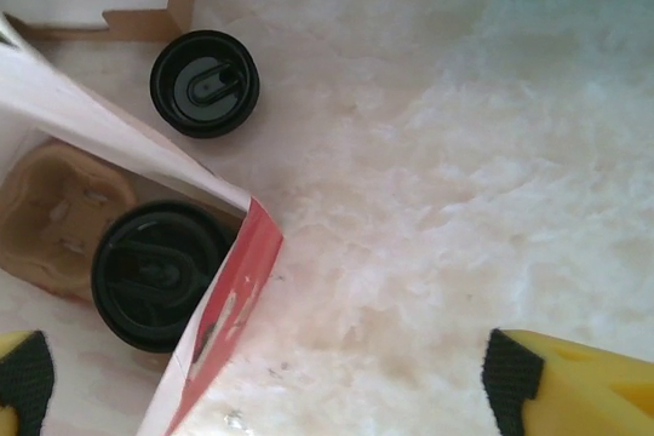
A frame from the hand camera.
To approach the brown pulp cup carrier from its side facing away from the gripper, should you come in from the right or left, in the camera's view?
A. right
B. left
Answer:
B
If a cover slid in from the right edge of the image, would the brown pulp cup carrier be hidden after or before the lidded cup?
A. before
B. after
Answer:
B
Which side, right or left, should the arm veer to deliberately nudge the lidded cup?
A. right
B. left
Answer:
B
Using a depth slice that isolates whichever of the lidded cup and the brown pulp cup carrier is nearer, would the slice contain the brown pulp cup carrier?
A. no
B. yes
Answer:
A
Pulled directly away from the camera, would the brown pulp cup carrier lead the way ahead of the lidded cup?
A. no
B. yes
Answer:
B
